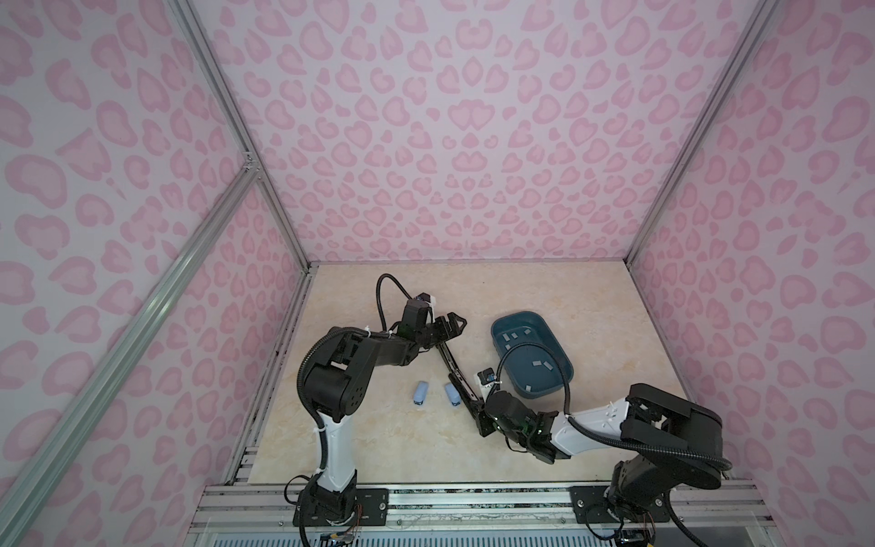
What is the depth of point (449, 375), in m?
0.94
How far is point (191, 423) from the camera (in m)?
0.75
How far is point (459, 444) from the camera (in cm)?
83.6
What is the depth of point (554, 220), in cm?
114.2
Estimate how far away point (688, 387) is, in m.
0.97
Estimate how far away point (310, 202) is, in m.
1.08
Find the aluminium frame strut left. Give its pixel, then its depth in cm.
(114, 343), 56.7 cm
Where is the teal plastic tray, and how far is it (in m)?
(530, 368), 0.960 m
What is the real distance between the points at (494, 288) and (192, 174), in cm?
86.6
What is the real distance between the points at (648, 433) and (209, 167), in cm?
102.6
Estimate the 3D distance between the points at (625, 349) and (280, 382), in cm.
99.9
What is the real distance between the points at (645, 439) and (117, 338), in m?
0.84
